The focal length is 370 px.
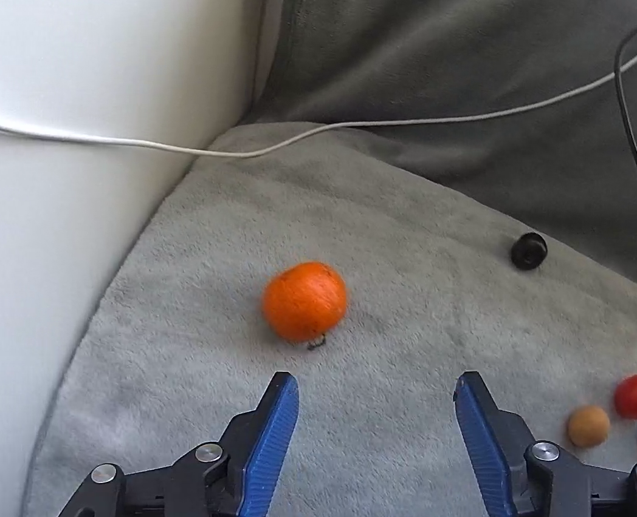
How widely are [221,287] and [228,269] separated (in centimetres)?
1.1

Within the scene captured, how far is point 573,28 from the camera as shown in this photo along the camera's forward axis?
0.150m

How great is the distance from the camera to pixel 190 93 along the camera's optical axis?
186mm

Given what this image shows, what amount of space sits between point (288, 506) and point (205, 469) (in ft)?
0.264

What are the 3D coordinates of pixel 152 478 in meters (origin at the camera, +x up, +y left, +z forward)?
(-0.049, 0.041, 0.070)

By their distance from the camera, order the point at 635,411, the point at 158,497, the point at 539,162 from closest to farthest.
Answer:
the point at 158,497
the point at 635,411
the point at 539,162

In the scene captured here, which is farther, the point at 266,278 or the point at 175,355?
the point at 266,278

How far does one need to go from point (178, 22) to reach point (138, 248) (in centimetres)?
11.5

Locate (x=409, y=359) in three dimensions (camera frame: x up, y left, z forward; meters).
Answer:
(-0.049, -0.043, 0.173)

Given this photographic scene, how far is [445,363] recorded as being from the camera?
17.4 centimetres

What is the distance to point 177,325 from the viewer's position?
0.165 m

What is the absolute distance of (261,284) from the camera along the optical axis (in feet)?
0.599

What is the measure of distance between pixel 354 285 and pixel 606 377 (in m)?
0.179

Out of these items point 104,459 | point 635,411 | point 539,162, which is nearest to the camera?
point 104,459

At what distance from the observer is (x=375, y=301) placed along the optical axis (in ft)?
0.614

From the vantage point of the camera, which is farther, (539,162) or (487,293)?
(539,162)

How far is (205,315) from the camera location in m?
0.170

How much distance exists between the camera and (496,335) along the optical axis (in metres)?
0.186

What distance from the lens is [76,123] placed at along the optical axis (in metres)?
0.114

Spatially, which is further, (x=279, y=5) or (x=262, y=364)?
(x=279, y=5)

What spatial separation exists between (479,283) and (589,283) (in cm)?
10.2

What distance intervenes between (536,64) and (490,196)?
115 millimetres

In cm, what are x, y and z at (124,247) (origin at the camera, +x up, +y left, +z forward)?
(0.7, 10.3, 17.8)
